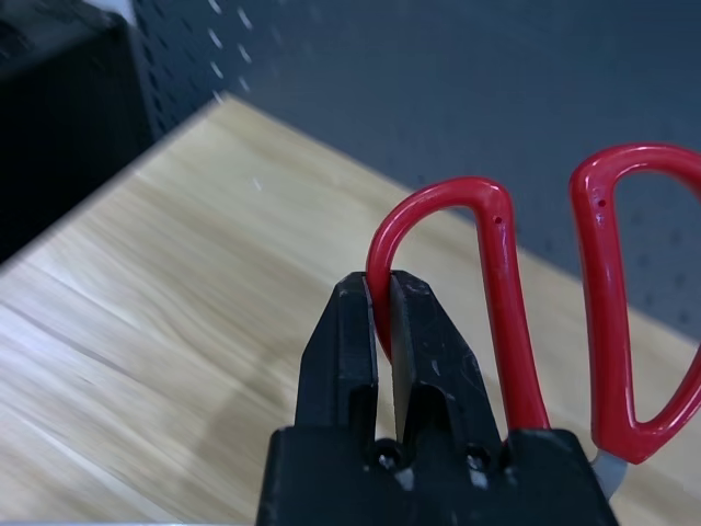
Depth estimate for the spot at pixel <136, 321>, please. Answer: 22.1cm
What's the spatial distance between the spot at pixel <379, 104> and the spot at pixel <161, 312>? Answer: 17.7cm
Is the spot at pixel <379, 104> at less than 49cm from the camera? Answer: yes
